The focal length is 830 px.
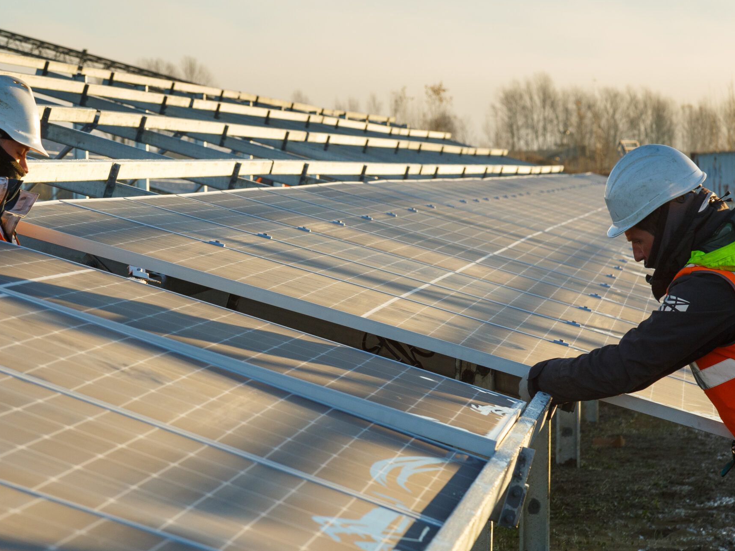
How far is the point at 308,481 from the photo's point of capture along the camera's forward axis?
2.57 metres

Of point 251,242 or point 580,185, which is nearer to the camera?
point 251,242

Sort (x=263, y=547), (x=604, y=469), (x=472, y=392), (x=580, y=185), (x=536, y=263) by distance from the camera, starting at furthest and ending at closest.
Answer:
1. (x=580, y=185)
2. (x=604, y=469)
3. (x=536, y=263)
4. (x=472, y=392)
5. (x=263, y=547)

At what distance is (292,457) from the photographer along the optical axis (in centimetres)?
272

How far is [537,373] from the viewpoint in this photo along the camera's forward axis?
4.36 m

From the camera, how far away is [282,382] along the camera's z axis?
11.1 ft

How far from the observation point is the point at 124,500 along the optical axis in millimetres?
2115

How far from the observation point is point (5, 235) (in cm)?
455

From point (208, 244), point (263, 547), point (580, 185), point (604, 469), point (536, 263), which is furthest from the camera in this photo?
point (580, 185)

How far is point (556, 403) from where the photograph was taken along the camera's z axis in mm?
4426

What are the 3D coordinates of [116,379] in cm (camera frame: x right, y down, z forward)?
(-88, 36, 287)

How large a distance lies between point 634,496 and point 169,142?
8.11m

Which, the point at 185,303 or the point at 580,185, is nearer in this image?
the point at 185,303

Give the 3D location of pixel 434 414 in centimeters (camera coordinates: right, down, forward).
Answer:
(28, 59, 354)

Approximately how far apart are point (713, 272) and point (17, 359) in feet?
10.2

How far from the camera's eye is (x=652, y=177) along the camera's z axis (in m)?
4.45

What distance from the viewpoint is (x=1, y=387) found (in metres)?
2.49

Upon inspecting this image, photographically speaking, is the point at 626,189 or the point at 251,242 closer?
the point at 626,189

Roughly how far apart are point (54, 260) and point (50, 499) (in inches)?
88.8

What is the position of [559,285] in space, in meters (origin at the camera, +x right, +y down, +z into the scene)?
(1.78, 0.10, 7.82)

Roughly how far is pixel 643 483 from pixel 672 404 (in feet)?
22.6

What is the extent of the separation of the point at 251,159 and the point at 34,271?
7711 millimetres

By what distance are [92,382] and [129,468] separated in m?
0.58
